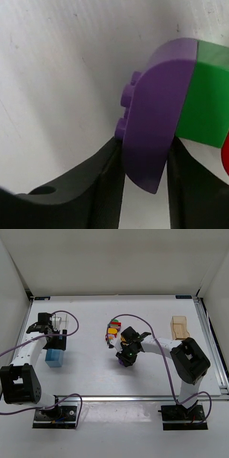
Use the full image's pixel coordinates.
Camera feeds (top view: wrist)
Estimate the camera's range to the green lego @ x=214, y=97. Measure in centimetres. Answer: Close to 10.6 cm.
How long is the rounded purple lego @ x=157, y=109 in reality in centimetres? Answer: About 6.2 cm, I think.
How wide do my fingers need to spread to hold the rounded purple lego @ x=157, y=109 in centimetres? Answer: Best guess: 2.4 cm.
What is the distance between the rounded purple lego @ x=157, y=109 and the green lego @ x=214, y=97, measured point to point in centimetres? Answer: That's roughly 2.2 cm.
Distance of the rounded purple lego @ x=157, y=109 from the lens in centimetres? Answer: 11.0 cm from the camera.
